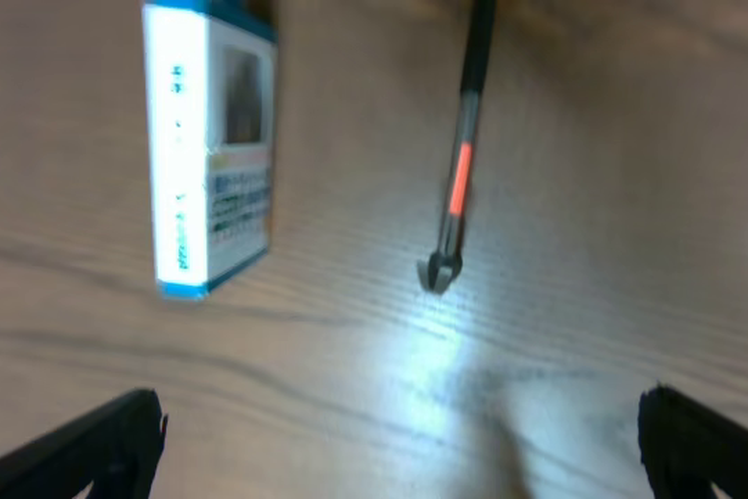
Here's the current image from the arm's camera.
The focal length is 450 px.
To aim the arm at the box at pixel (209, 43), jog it 8.4 cm to the left and 6.8 cm up.
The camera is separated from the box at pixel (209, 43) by 18.5 cm.
